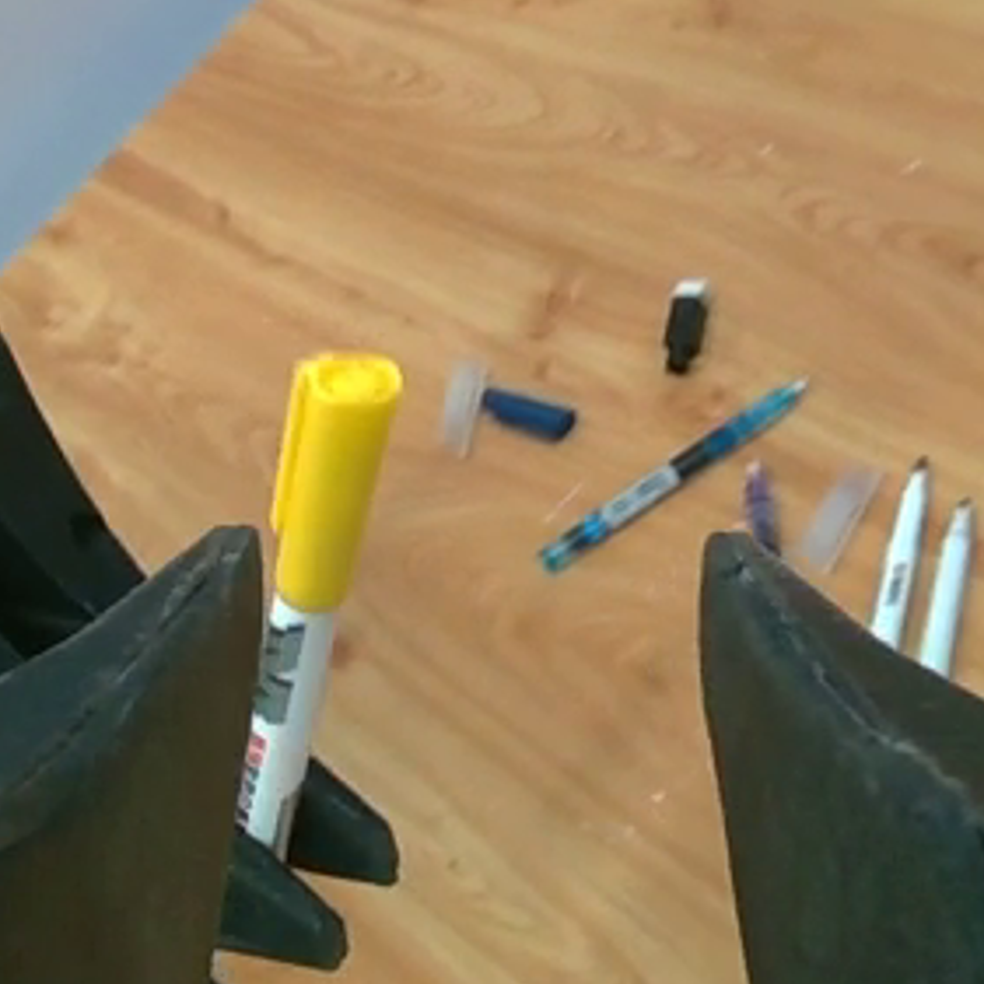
Q1. Along the image's horizontal, which way should someone push the yellow cap at <341, 390> to move it toward the blue-capped pen at <761, 414>, left or right?
A: left
B: right
A1. B: right

Q2. If the yellow cap at <341, 390> were pushed straight toward the white pen at <901, 555>, which way would it move from the camera's view, left or right?
A: right
B: left
A2. A: right

Q3. When rendering a z-buffer whose values increase with distance from the camera, which has the smaller value, the yellow cap at <341, 390> or the white pen at <901, 555>?
A: the white pen
B: the yellow cap
A3. B: the yellow cap

Q4. Turning the camera which way, left or right, would succeed in moving the white pen at <901, 555> toward the centre of the frame?
A: left
B: right
A4. B: right

Q5. Does the yellow cap at <341, 390> miss out on being the less distant of it and the blue-capped pen at <761, 414> from the lens?
A: yes
B: no
A5. B: no

